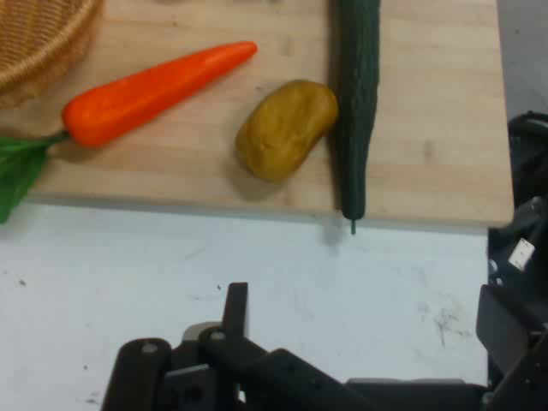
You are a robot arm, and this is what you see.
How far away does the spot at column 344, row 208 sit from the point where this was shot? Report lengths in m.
0.412 m from the camera.

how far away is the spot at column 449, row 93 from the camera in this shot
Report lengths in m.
Roughly 0.461 m.

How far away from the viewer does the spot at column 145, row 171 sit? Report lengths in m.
0.432 m, roughly.

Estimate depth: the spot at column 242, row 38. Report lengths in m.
0.469 m, roughly.

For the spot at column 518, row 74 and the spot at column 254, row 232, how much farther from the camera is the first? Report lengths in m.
Approximately 0.070 m.

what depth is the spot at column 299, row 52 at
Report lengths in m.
Its depth is about 0.467 m.

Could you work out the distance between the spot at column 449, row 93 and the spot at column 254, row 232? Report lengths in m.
0.212 m

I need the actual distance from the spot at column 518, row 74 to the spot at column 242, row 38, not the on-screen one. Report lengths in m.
Around 0.264 m, point to point.

